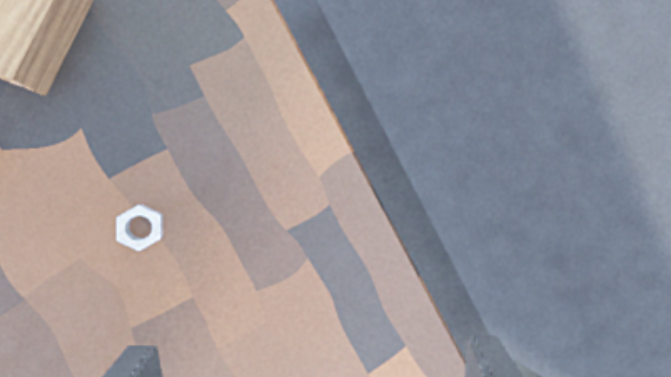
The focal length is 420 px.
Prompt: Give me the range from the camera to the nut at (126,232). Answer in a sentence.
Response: The nut at (126,232) lies at roughly 175mm from the camera.

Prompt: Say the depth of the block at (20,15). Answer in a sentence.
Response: The block at (20,15) sits 146mm from the camera.

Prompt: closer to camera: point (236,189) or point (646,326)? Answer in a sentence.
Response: Of point (236,189) and point (646,326), the one in front from the camera's view is point (236,189).

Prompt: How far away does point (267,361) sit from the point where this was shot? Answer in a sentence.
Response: Looking through the camera, point (267,361) is about 198mm away.

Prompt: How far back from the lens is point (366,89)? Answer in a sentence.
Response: The image puts point (366,89) at a depth of 1050mm.

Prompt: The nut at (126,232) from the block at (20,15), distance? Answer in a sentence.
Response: The distance separating the nut at (126,232) and the block at (20,15) is roughly 86mm.

